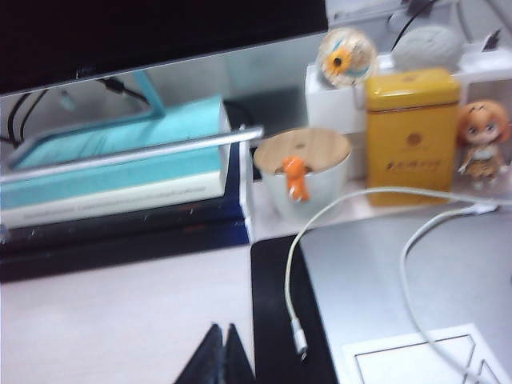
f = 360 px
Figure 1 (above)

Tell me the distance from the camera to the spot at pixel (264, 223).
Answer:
About 42.4 centimetres.
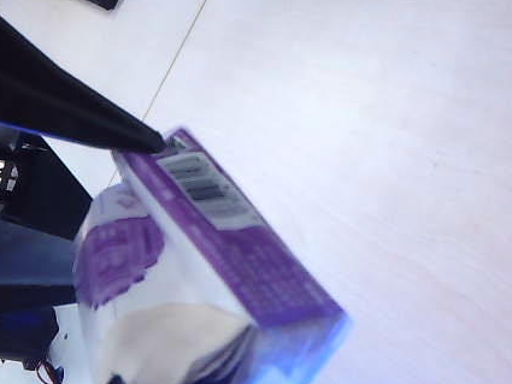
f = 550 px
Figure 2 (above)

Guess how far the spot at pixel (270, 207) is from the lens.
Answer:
About 40.1 centimetres.
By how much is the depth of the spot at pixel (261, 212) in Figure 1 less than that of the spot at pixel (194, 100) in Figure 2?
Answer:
6.8 centimetres.
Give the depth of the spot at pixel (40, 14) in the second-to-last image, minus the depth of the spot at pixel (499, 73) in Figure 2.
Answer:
5.7 centimetres.
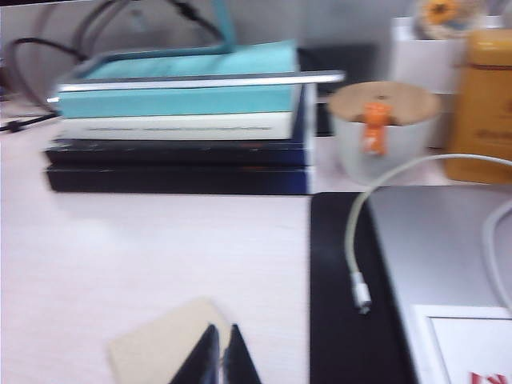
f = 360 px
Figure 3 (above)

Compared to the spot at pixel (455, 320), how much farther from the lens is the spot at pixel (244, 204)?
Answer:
About 14.9 centimetres.
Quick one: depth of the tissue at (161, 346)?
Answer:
About 24.2 centimetres.
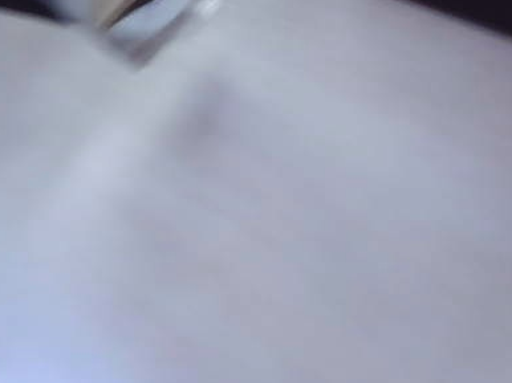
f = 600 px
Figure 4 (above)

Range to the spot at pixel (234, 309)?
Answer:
About 27.9 centimetres.
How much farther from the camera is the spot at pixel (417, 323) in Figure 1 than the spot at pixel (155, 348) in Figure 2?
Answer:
15.7 centimetres.
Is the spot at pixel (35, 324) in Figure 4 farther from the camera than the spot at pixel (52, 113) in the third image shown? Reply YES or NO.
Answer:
NO.
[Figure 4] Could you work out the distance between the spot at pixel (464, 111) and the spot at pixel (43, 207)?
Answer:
About 23.6 centimetres.
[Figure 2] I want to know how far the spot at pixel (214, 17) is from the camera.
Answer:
About 53.0 centimetres.
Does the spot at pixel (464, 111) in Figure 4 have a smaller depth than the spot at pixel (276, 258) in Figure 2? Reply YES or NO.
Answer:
NO.
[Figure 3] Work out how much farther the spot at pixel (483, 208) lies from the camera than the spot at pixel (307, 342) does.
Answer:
About 6.2 centimetres.
